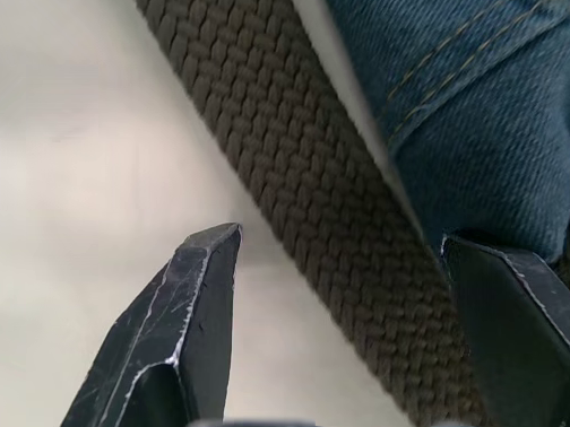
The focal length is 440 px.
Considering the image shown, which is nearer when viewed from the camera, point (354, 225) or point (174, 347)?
point (174, 347)

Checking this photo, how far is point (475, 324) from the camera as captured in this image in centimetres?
8.3

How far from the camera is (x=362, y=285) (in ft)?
0.361

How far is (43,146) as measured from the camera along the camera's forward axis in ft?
0.357

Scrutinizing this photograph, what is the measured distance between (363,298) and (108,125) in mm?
75

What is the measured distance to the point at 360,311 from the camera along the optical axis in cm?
11.1

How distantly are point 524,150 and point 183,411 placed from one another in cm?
7.3

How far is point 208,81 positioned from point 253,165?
0.022 meters

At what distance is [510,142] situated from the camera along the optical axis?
0.081 meters

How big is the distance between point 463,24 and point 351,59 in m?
0.028

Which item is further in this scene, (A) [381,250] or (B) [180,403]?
(A) [381,250]

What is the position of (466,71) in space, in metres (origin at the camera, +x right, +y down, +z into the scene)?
(0.035, -0.027, 0.082)

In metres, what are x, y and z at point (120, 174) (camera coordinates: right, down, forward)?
(-0.040, -0.010, 0.111)

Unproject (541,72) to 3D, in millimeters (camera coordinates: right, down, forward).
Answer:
(48, -27, 79)

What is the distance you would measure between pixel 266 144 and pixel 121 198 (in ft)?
0.127

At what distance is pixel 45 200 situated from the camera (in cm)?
11.2

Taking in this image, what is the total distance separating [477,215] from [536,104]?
24 mm

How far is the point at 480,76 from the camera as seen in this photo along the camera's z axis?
8.1cm

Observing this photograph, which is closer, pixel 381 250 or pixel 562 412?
pixel 562 412

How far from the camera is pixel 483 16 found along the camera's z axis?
0.082 metres

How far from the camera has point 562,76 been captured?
0.080 metres
